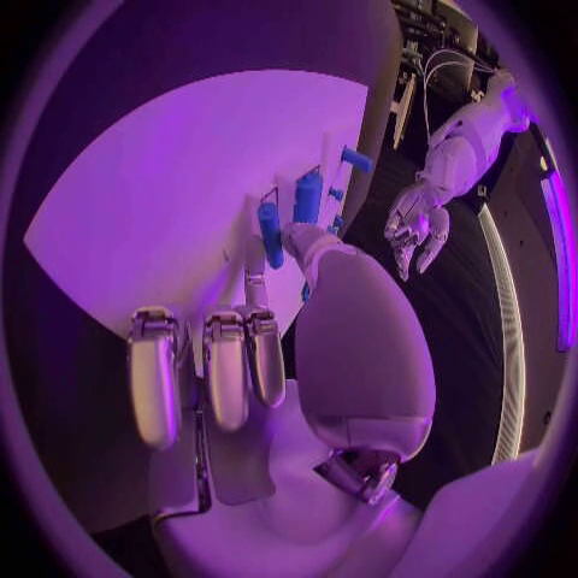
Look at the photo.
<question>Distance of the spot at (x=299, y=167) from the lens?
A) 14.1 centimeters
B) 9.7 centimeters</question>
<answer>A</answer>
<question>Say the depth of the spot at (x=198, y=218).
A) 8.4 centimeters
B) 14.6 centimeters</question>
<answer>A</answer>
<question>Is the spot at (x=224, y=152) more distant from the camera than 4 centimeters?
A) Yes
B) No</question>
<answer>A</answer>
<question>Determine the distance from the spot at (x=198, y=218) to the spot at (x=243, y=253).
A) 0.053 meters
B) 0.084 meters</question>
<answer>A</answer>
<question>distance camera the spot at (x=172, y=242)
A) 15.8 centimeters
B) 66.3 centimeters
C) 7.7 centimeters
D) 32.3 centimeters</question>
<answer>C</answer>
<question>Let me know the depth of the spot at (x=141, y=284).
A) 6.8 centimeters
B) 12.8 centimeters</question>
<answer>A</answer>
